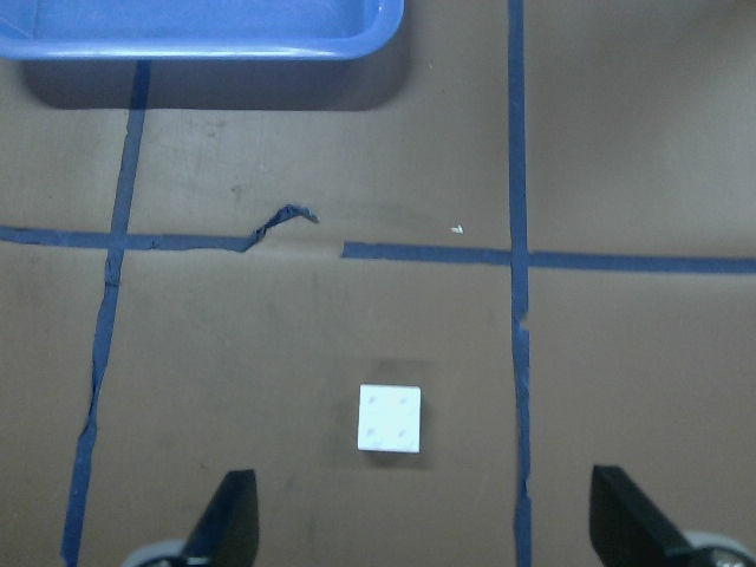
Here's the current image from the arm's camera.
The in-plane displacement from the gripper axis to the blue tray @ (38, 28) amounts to 23.6 cm left and 20.1 cm up.
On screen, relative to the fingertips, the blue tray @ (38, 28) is higher.
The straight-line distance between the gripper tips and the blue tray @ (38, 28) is 38.0 cm.
